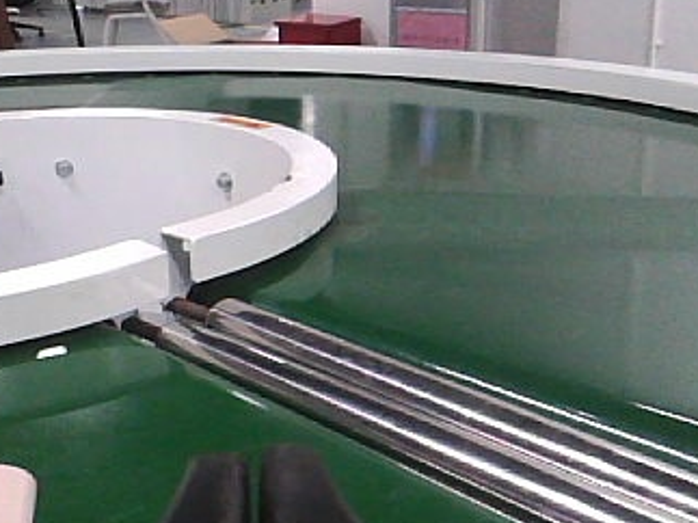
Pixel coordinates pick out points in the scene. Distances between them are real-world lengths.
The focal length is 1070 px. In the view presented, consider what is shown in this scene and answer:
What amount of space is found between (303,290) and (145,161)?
445 mm

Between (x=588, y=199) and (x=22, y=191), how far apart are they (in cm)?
58.8

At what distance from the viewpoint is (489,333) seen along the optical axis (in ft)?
2.168

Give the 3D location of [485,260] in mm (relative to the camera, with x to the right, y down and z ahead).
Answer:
(98, -1, 789)

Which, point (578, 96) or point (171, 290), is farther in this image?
point (578, 96)

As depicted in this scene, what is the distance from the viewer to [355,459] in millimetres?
512

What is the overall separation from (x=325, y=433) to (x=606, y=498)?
13.7 centimetres

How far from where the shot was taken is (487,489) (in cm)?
48.8

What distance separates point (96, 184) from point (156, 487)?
0.701 metres

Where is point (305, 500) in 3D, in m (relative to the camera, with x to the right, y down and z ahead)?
(-0.004, 0.024, 0.105)

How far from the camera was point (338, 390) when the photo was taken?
0.584 meters

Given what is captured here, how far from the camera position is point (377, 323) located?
0.682 m

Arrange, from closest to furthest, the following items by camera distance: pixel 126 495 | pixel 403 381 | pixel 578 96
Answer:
pixel 126 495 < pixel 403 381 < pixel 578 96

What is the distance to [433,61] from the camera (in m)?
1.551

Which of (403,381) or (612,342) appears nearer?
(403,381)

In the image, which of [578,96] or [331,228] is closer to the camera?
[331,228]

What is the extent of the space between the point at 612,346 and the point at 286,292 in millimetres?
216

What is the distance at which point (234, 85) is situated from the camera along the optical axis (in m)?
1.539

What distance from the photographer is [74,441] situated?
0.524 m

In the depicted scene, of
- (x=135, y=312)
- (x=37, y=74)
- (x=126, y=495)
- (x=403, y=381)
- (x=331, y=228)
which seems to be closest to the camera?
(x=126, y=495)

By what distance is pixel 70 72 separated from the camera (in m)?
1.644

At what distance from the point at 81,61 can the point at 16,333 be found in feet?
3.705

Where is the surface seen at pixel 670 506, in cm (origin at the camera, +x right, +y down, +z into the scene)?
(13.7, 10.5, 47.7)
